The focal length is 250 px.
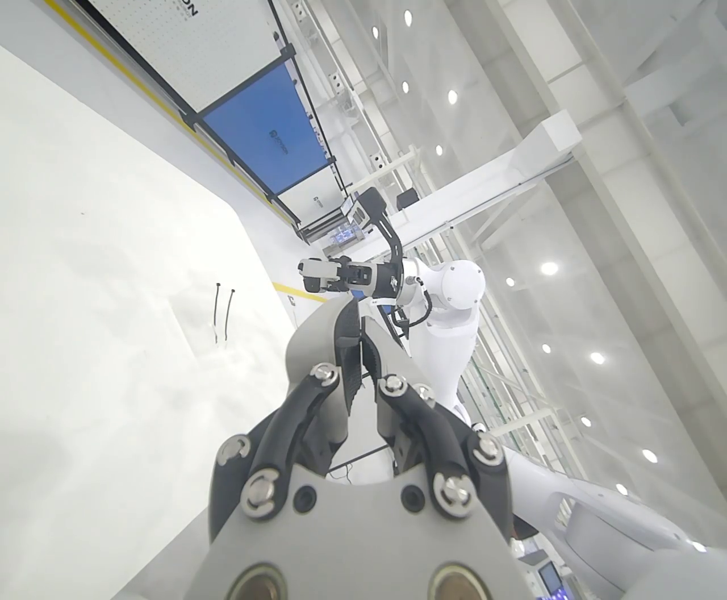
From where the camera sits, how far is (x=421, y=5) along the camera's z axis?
3.114 metres

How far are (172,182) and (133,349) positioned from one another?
13.52 inches

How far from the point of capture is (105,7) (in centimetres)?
108.9

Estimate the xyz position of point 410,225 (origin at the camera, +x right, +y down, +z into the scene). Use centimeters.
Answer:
(66.5, -92.4, 301.0)

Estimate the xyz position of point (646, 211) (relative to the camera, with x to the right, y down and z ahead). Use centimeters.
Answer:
(275.8, -87.9, 240.1)

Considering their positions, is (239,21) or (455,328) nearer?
(455,328)

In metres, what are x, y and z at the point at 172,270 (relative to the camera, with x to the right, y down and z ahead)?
(-0.270, -0.049, 0.372)

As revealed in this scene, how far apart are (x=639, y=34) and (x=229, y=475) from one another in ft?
13.114

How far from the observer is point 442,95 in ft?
11.296

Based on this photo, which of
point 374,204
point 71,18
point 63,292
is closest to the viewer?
point 63,292

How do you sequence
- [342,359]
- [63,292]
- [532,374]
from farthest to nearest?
[532,374], [63,292], [342,359]

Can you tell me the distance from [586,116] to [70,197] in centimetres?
380.3

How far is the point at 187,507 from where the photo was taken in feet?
0.834

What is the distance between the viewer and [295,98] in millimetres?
1652

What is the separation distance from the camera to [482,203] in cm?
290.1

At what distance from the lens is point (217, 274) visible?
46.9 cm

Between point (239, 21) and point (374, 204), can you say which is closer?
point (374, 204)

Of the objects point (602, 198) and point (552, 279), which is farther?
point (552, 279)

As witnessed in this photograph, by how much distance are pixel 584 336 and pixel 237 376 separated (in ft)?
13.796

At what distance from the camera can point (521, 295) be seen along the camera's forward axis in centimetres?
375.9

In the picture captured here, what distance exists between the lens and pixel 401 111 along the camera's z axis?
387.6 centimetres

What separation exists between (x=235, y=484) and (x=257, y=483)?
1.1cm

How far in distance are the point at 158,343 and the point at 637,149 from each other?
393.0 cm
